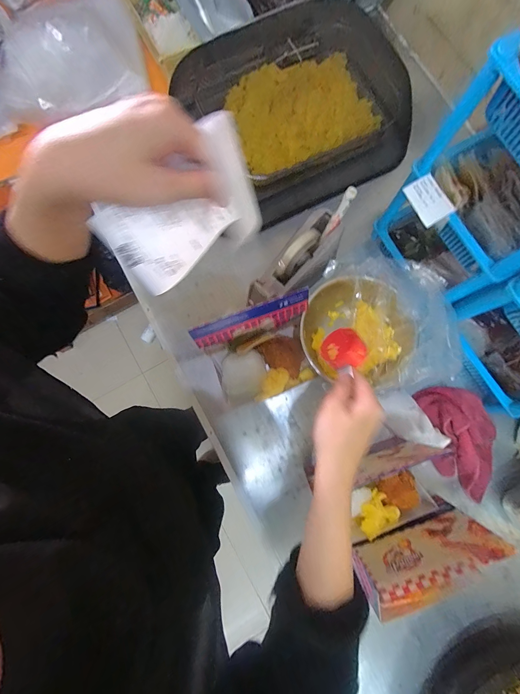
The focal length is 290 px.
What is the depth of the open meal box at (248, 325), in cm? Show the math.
Edge pixels: (192, 341), (308, 297)
Actual size: about 19.9 cm
Size in the image = sqrt((308 - 192)^2 + (341 - 297)^2) = 124 px
Depth = focal length * actual size / size in the image = 290 * 19.9 / 124 = 46.5 cm
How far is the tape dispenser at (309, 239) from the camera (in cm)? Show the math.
Edge pixels: (355, 187), (252, 305)
Actual size: about 26.1 cm
Size in the image = sqrt((355 - 252)^2 + (305 - 187)^2) = 157 px
Depth = focal length * actual size / size in the image = 290 * 26.1 / 157 = 48.2 cm
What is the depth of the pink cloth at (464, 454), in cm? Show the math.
Edge pixels: (445, 386), (479, 502)
Actual size: about 20.5 cm
Size in the image = sqrt((479 - 445)^2 + (502 - 386)^2) = 121 px
Depth = focal length * actual size / size in the image = 290 * 20.5 / 121 = 49.1 cm
